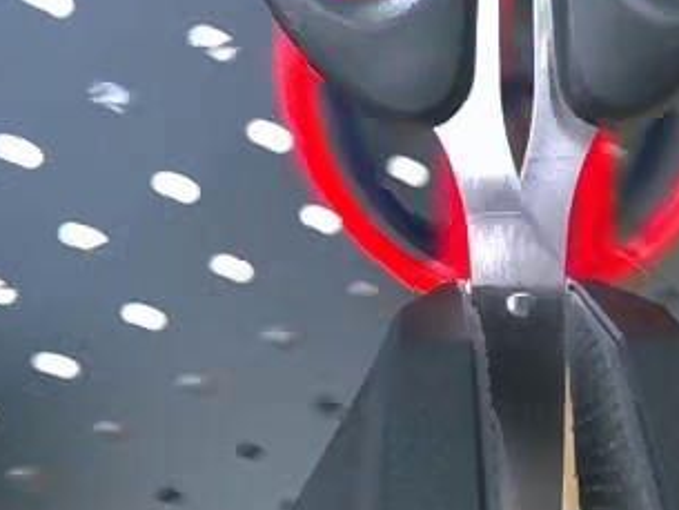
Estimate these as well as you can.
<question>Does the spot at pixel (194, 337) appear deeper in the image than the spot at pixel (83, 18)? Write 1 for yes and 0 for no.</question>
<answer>1</answer>
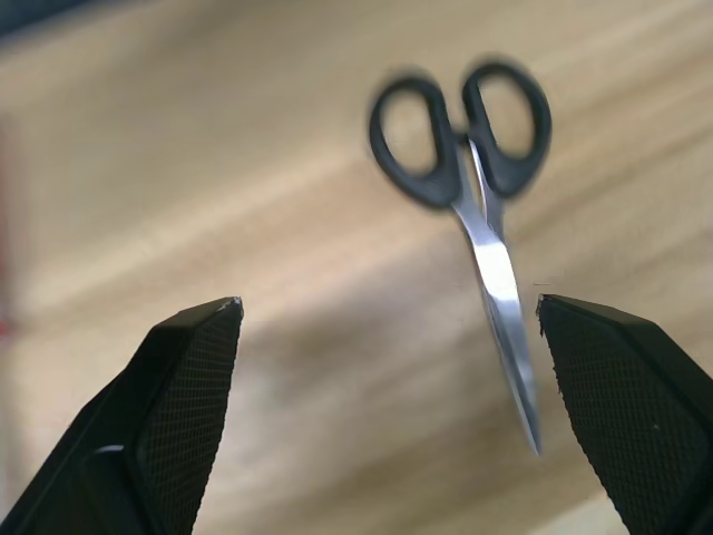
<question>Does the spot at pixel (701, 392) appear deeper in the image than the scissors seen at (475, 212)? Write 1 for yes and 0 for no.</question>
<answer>0</answer>
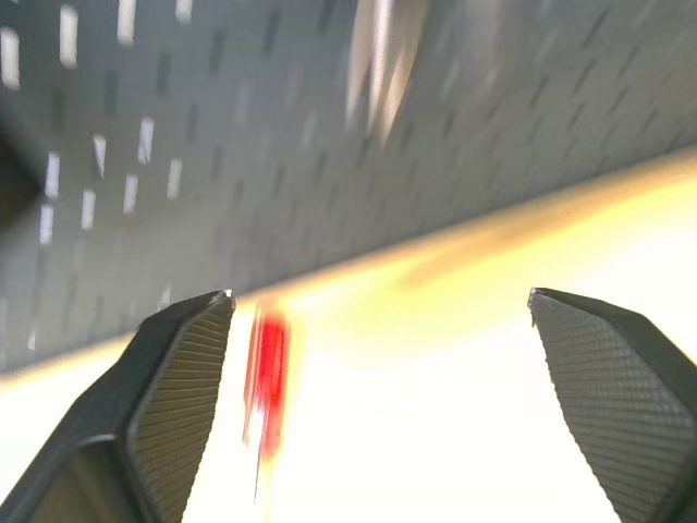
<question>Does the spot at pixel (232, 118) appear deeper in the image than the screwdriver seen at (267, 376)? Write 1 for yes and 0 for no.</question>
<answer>0</answer>
